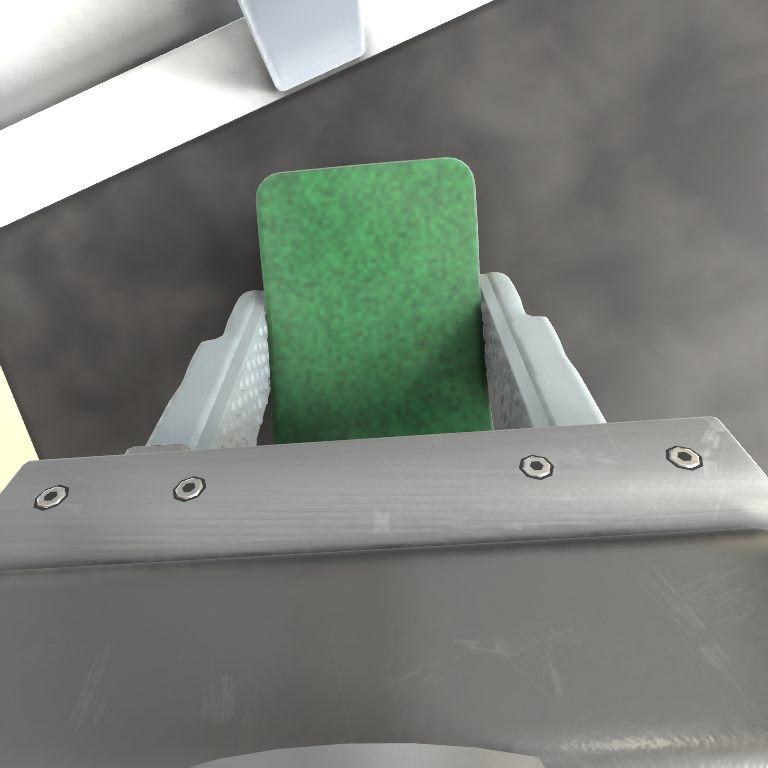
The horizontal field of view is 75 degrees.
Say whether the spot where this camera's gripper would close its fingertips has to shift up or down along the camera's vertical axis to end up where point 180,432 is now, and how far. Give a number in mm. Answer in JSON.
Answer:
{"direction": "down", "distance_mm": 34}

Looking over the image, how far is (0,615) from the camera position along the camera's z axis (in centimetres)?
5.8

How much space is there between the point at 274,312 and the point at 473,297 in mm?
58

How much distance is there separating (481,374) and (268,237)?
7.3cm

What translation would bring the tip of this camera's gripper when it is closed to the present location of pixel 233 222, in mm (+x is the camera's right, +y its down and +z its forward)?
(-59, -42, 42)

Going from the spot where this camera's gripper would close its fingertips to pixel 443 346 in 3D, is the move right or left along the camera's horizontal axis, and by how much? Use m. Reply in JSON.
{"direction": "right", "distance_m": 0.020}

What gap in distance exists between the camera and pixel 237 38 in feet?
0.846

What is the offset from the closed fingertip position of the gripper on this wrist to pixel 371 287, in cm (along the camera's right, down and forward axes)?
(-0.1, -0.4, -1.8)

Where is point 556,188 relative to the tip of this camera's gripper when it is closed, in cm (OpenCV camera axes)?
(7.2, -5.4, 3.7)

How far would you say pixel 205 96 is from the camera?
25.8 centimetres

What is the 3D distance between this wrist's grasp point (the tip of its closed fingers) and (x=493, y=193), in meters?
0.080

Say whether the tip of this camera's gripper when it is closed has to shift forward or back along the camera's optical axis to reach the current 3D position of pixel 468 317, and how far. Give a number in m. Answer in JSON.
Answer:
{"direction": "back", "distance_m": 0.019}

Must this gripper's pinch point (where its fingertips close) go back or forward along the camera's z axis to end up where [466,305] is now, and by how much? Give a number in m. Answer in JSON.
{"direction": "back", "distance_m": 0.019}

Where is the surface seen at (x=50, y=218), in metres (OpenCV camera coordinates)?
(-0.138, -0.069, 0.207)

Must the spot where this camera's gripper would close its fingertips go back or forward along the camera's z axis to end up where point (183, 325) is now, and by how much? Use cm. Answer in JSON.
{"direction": "forward", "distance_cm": 4.2}

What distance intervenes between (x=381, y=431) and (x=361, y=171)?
0.076 m

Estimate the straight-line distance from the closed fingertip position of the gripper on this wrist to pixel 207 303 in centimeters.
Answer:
8.1

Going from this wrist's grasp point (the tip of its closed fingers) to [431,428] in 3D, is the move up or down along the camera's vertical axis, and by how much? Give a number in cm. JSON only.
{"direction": "down", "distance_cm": 3.7}

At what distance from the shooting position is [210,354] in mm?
127

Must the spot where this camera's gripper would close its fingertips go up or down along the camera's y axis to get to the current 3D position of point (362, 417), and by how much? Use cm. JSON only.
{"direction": "down", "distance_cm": 3.4}
